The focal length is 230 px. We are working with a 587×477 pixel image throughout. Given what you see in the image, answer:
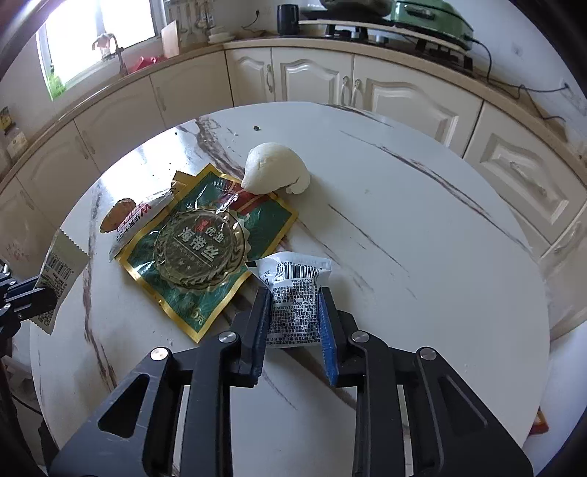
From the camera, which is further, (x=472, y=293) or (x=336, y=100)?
(x=336, y=100)

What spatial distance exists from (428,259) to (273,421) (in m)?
0.15

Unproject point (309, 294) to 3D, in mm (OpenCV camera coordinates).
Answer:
(9, 30, 114)

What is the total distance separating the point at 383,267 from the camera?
146mm

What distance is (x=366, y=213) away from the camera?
17.6 centimetres

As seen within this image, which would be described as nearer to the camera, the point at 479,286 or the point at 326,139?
the point at 479,286

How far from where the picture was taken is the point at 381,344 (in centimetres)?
7.2

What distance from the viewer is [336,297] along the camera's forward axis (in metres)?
0.14

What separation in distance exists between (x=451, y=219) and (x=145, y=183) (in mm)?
323

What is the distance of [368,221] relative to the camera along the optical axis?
0.562 ft

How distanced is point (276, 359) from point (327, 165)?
0.18m

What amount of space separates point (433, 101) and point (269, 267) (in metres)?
0.64

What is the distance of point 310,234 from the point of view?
0.17 meters

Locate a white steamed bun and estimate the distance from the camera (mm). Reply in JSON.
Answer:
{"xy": [273, 171], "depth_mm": 165}

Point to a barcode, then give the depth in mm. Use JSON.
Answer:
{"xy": [296, 271], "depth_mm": 121}

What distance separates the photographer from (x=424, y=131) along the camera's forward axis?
53.1 centimetres

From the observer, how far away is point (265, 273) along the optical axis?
125 mm

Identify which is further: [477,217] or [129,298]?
[477,217]

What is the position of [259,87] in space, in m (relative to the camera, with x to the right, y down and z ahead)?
(-0.158, -0.740, 0.945)
